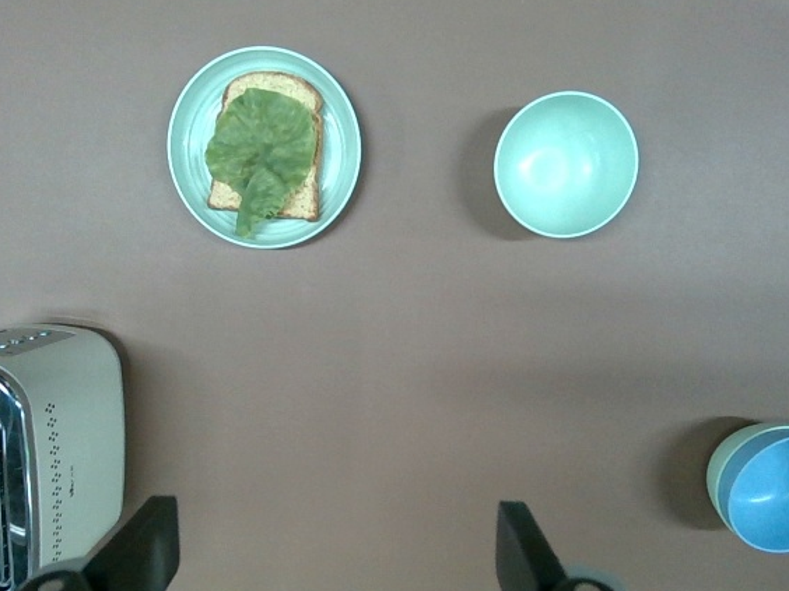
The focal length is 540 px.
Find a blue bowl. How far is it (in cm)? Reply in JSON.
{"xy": [761, 472], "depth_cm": 58.9}
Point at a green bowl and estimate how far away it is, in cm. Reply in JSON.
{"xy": [568, 151], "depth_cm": 54.8}
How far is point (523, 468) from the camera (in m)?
0.619
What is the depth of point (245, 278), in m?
0.598
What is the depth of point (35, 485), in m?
0.462
